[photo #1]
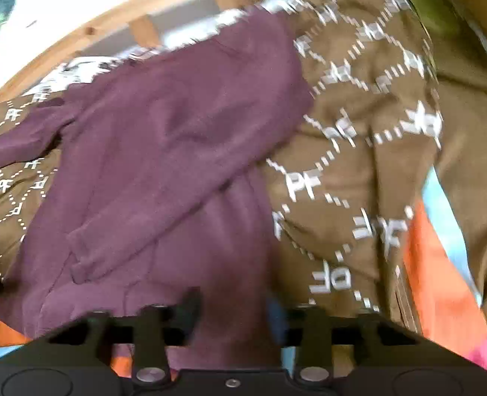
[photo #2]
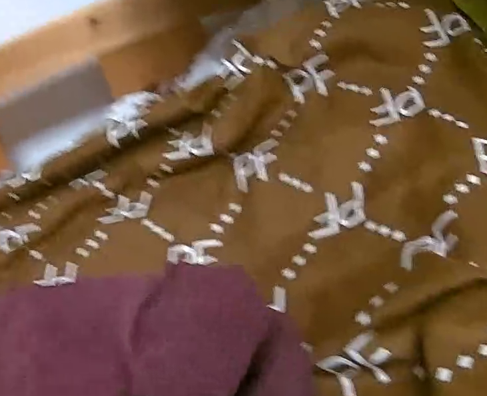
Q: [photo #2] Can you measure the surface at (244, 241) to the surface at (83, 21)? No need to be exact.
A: approx. 34cm
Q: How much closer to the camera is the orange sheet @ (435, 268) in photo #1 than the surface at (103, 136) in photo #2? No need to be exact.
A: 22cm
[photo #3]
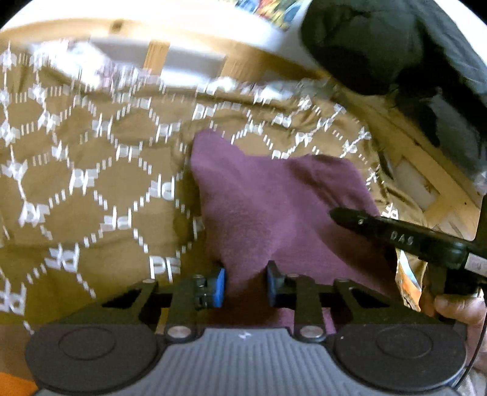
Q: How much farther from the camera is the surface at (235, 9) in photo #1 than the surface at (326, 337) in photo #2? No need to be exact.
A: 26cm
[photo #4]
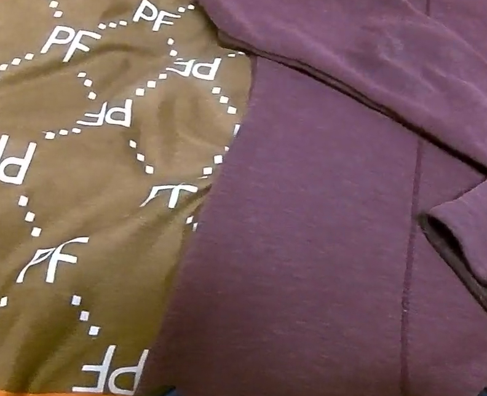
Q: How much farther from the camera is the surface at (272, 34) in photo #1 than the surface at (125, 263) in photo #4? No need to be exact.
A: 10cm
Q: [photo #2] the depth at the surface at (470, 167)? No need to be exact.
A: approx. 23cm
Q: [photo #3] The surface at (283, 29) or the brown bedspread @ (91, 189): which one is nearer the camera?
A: the brown bedspread @ (91, 189)
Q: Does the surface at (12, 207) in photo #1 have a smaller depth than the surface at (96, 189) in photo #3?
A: no
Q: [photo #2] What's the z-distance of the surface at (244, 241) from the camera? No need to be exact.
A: approx. 30cm
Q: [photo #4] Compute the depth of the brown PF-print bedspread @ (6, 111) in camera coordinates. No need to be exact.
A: approx. 24cm
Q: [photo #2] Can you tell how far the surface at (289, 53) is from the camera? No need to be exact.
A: approx. 33cm
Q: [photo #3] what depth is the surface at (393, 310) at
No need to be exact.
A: approx. 6cm
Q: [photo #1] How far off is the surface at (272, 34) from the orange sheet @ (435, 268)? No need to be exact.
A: approx. 33cm
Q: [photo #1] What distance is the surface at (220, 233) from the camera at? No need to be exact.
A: approx. 25cm
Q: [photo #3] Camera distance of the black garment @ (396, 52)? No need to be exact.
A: approx. 27cm
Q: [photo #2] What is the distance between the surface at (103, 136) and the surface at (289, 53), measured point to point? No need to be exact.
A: approx. 15cm
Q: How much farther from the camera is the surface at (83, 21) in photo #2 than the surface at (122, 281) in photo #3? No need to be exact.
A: 34cm
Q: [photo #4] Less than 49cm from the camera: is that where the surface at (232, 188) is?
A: yes
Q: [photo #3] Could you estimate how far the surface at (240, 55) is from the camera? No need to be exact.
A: approx. 46cm
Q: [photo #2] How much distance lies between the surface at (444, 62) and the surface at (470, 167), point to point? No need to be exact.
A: approx. 8cm
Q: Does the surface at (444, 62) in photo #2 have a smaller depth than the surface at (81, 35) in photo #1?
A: yes
